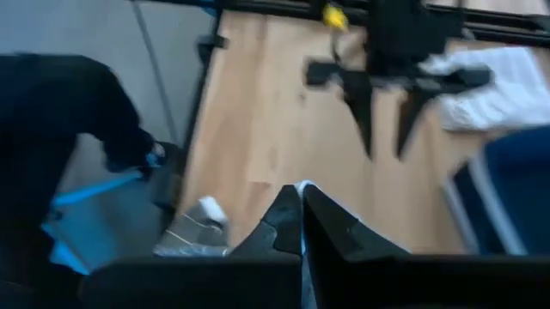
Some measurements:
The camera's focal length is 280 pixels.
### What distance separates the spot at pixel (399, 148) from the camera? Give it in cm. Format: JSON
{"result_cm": 30.3}

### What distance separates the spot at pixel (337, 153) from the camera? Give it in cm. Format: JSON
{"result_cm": 48.1}

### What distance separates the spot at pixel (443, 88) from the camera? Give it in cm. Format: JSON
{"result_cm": 27.8}

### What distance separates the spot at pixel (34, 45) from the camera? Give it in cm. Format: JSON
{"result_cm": 139.9}

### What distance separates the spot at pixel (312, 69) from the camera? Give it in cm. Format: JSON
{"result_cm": 27.8}

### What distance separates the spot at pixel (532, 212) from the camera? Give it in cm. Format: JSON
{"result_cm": 45.5}

